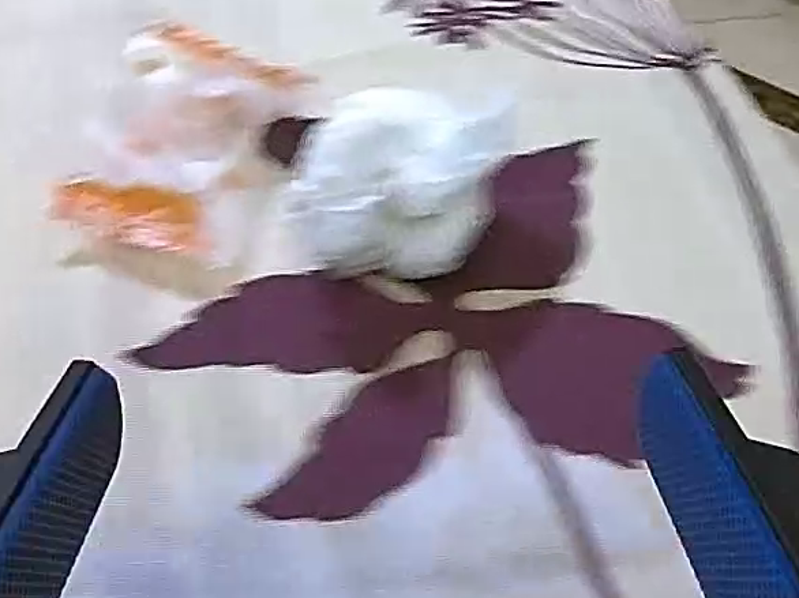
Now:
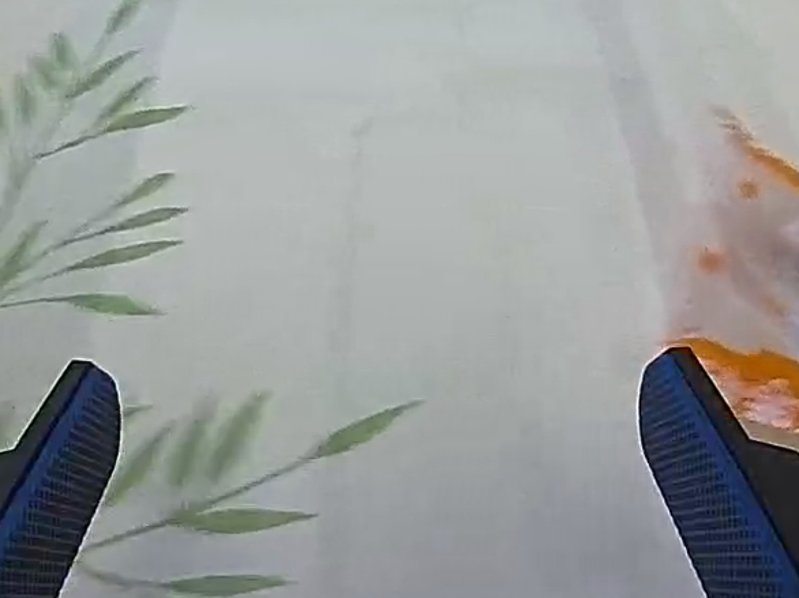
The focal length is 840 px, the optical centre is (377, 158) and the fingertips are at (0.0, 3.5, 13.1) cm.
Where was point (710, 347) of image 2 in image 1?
[89, 189]
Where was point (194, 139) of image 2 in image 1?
out of view
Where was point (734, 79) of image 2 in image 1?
out of view
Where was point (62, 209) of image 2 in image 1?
out of view
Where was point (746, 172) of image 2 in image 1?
[153, 53]
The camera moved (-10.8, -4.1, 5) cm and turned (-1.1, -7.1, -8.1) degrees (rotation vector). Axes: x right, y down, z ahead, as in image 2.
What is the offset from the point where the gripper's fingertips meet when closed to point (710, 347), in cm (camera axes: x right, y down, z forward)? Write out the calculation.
In image 1: (89, 189)
Lens distortion: too large to triangulate
Depth ≈ 15.1 cm
Right of the camera ≈ 6.5 cm
Down from the camera ≈ 3.7 cm
From the fingertips = (right, down, depth) − fingertips = (6.5, 3.7, 15.1) − (0.0, 3.5, 13.1) = (6.5, 0.2, 2.0) cm
Between the fingers? no
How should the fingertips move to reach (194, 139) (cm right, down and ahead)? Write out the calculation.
In image 1: out of view, so can't triangulate
Depth ≈ 19.9 cm
Right of the camera = (x − centre x) × depth ÷ focal length = (194 − 377) × 19.9 ÷ 840 = -4.3 cm
Down from the camera = (y − centre y) × depth ÷ focal length = (139 − 158) × 19.9 ÷ 840 = -0.5 cm
From the fingertips = (right, down, depth) − fingertips = (-4.3, -0.5, 19.9) − (0.0, 3.5, 13.1) = (-4.3, -4.0, 6.8) cm
Between the fingers? no
